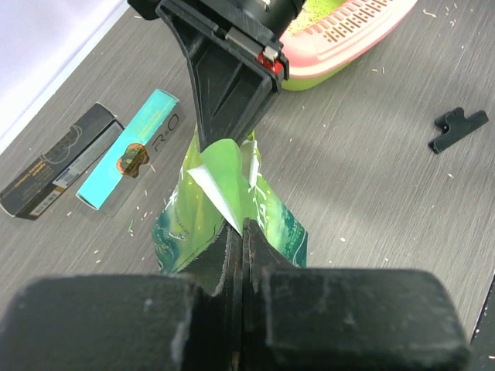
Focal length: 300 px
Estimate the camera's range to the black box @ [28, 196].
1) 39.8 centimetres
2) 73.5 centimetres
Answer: 1) 39.8 centimetres
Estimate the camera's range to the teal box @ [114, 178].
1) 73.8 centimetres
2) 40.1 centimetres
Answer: 2) 40.1 centimetres
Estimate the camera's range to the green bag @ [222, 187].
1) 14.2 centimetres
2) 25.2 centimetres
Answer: 1) 14.2 centimetres
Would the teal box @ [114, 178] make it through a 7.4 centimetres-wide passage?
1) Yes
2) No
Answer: 1) Yes
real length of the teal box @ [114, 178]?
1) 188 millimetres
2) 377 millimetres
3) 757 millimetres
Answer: 1) 188 millimetres
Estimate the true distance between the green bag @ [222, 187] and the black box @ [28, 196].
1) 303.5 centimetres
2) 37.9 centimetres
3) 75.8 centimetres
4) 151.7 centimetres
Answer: 2) 37.9 centimetres
